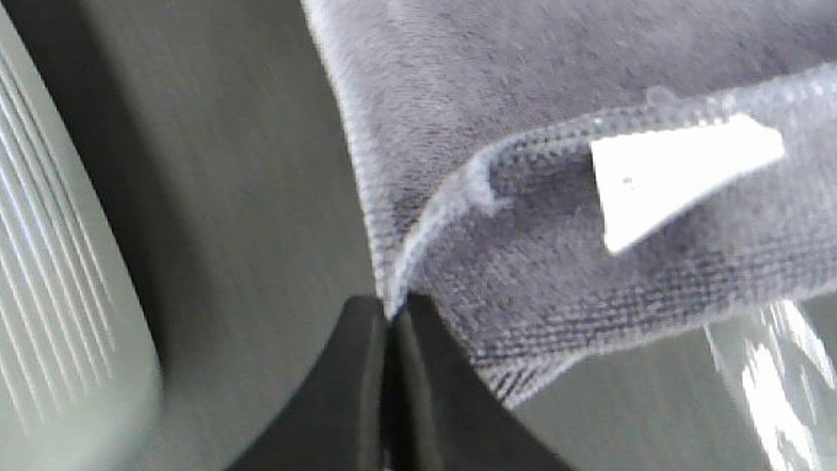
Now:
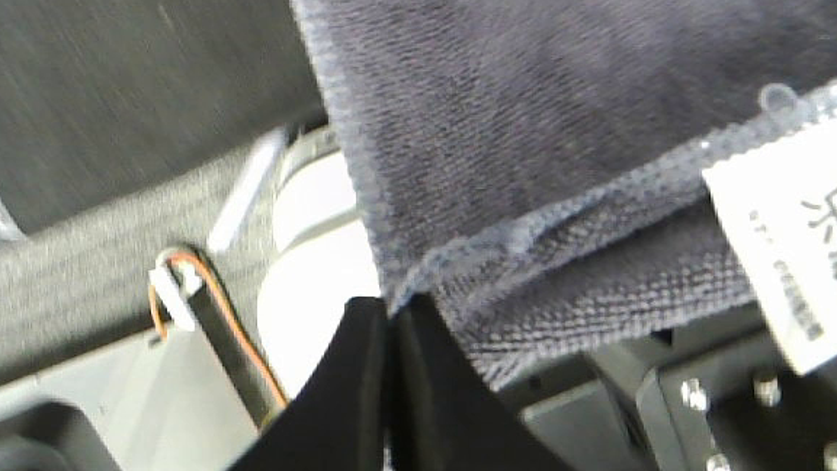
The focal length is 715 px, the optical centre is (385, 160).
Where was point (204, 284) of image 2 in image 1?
out of view
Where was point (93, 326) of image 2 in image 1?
out of view
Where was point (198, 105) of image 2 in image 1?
out of view
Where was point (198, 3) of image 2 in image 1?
out of view
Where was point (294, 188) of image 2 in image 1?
out of view
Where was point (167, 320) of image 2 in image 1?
out of view
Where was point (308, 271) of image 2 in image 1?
out of view
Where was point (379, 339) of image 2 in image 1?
on the gripper
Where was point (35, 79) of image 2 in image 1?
out of view
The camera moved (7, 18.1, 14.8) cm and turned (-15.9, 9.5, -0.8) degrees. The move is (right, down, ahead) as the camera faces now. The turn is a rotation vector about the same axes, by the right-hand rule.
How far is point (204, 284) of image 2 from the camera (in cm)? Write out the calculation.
In image 1: out of view, so can't triangulate
Depth by eye ≈ 99.0 cm
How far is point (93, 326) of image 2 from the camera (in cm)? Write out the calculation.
In image 1: out of view, so can't triangulate
Depth by eye ≈ 100.4 cm
